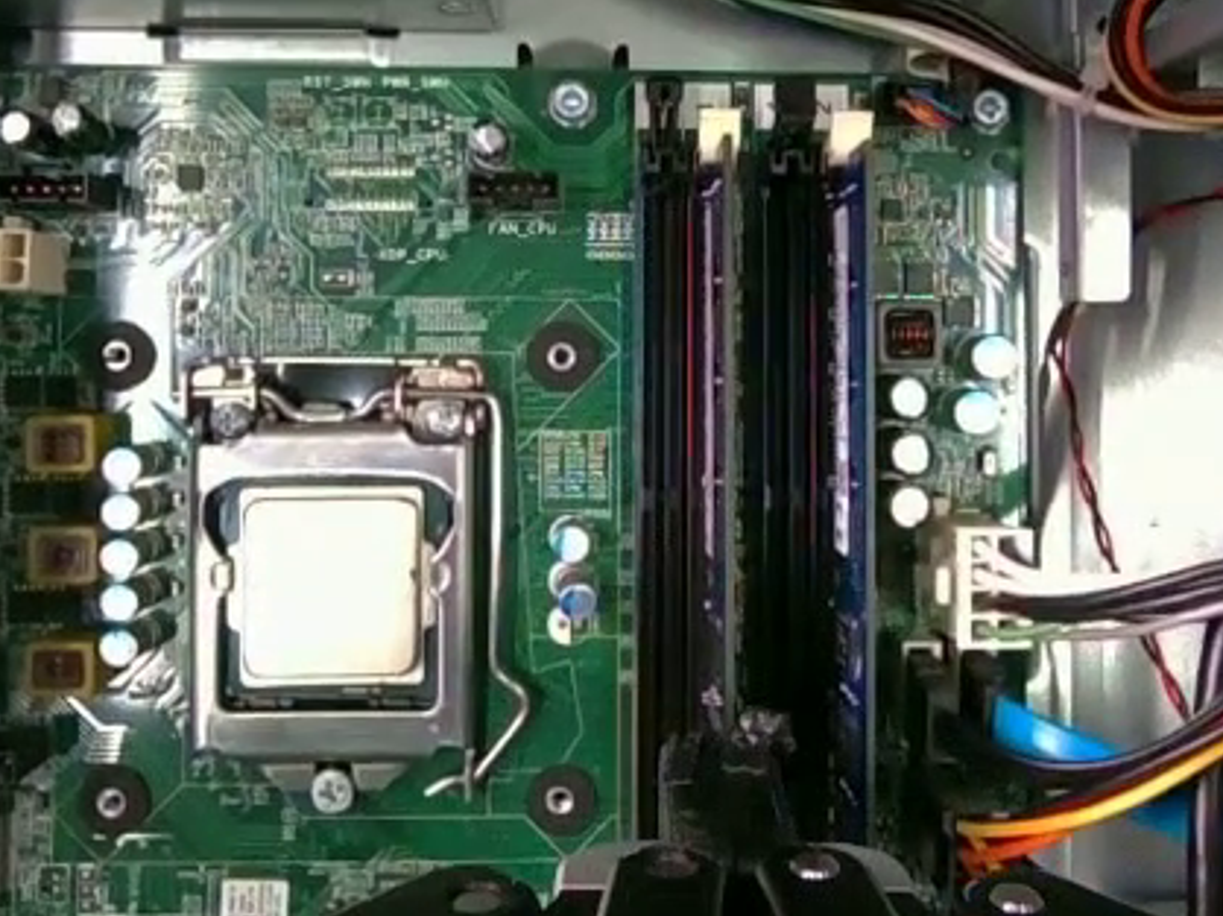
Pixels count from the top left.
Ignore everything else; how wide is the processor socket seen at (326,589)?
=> 3.1 cm
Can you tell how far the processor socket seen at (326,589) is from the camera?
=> 19.1 cm
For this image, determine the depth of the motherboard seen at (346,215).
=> 19.8 cm
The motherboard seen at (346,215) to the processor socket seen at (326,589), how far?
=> 6.3 cm
